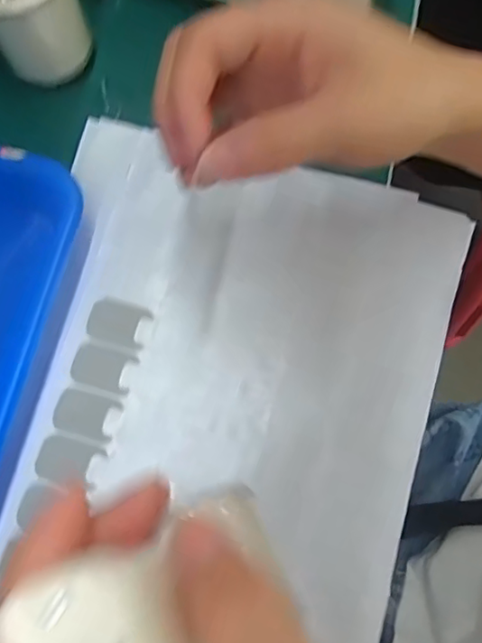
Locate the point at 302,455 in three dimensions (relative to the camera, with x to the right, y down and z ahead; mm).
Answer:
(33, 73, 301)

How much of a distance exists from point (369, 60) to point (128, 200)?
0.520 feet

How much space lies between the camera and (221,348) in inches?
12.53

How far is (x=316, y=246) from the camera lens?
0.342m

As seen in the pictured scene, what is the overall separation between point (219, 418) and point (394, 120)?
16.2 centimetres

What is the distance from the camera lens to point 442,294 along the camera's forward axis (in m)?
0.335

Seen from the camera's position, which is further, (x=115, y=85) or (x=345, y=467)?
(x=115, y=85)

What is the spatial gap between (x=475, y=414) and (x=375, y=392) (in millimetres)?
195

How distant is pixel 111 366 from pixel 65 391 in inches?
1.09

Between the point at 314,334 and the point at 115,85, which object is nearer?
the point at 314,334

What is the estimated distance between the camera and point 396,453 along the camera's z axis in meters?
0.301

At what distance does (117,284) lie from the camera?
12.87 inches

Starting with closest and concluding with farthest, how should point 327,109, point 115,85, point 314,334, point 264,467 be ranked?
point 327,109
point 264,467
point 314,334
point 115,85

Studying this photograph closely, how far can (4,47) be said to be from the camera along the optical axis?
354 millimetres

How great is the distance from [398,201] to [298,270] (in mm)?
73

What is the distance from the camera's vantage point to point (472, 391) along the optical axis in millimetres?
972

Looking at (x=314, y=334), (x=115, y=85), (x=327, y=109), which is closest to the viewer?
(x=327, y=109)

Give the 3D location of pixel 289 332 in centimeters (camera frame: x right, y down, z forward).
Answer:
(2.7, 0.9, 32.7)

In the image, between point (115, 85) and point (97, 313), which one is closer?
point (97, 313)

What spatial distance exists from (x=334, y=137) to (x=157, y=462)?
0.569ft

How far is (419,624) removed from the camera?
0.414m

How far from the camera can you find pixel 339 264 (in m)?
0.341

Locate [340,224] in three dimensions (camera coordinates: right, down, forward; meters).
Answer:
(0.058, -0.053, 0.345)
